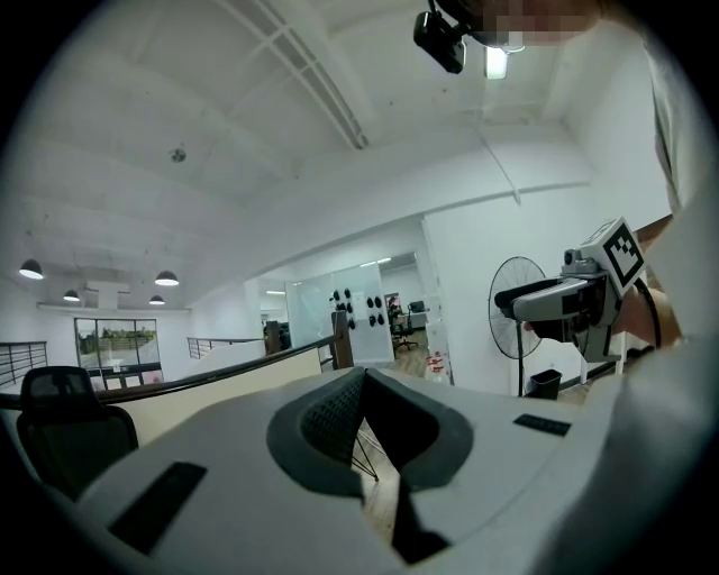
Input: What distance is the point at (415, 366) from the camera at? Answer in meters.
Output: 3.1 meters
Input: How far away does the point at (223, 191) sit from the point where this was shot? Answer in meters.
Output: 2.4 meters
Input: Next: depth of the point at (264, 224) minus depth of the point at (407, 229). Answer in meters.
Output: -1.0 meters
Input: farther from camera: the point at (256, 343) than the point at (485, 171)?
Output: Yes
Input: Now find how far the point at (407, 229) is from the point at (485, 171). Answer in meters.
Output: 2.3 meters
